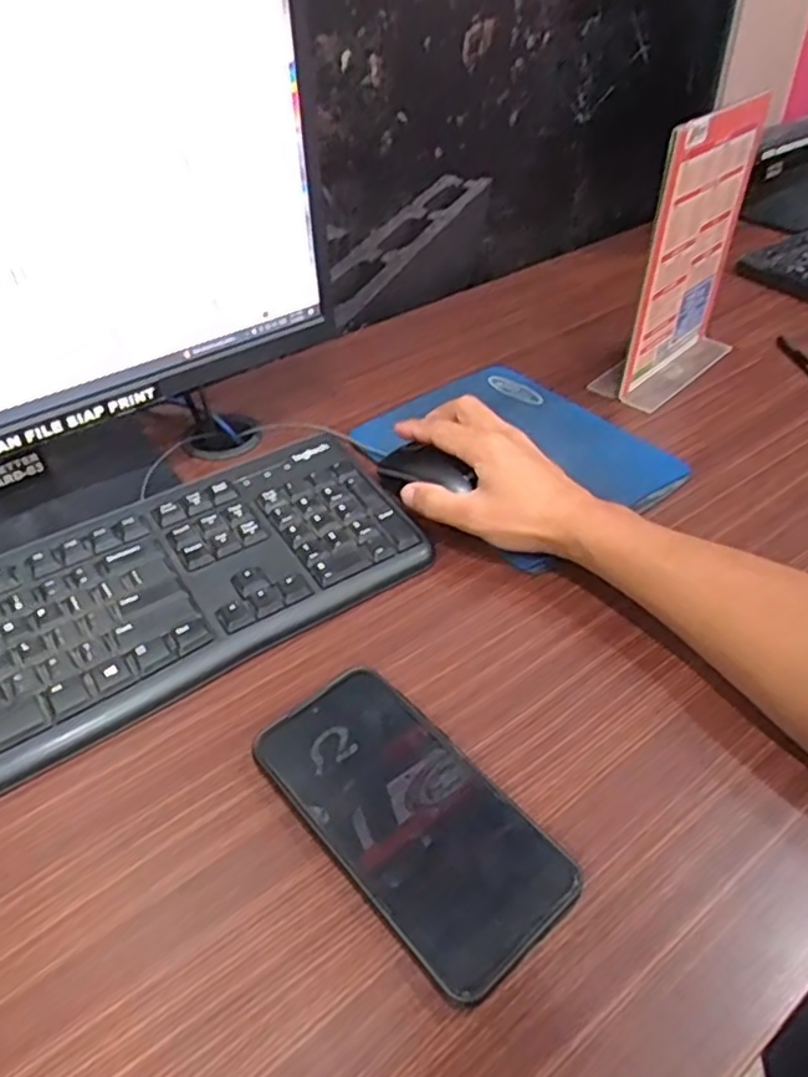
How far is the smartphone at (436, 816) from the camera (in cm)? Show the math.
Edges: (315, 695), (526, 953)
Actual size parallel to the image plane ≈ 16.1 cm
Size in the image = sqrt((526 - 315)^2 + (953 - 695)^2) = 333 px
Focal length ≈ 750 px
Depth = focal length * actual size / size in the image = 750 * 16.1 / 333 = 36.3 cm
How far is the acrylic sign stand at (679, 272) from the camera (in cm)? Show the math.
Edges: (751, 98), (647, 413)
Actual size parallel to the image plane ≈ 27.2 cm
Size in the image = sqrt((751 - 647)^2 + (413 - 98)^2) = 332 px
Depth = focal length * actual size / size in the image = 750 * 27.2 / 332 = 61.4 cm
